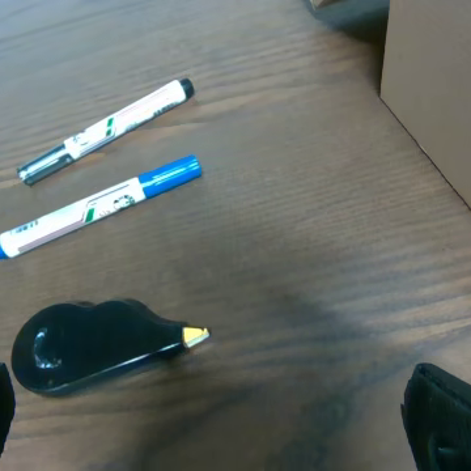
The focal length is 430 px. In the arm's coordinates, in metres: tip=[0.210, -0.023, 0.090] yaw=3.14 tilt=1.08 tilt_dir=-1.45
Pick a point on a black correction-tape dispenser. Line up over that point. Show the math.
Black correction-tape dispenser: at (84, 342)
Going straight down, the gripper lands at: (256, 453)
Gap right in the image ≈ -0.078 m
Gap up in the image ≈ 0.048 m
Image right, in the arm's axes = (cos(yaw), sin(yaw)) = (cos(3.14), sin(3.14)) = (-1.000, 0.002)
Image up, in the arm's axes = (-sin(yaw), cos(yaw)) = (-0.002, -1.000)
Move = gap right × image right + gap up × image up = -0.078 × (-1.000, 0.002) + 0.048 × (-0.002, -1.000) = (0.078, -0.048) m
Target = tip + move = (0.210, -0.023) + (0.078, -0.048) = (0.288, -0.071) m
Distance to move = √(0.078² + (-0.048)²) = 0.092 m
Already lined up (within 0.02 m)? 0.092 ≥ 0.02, so no
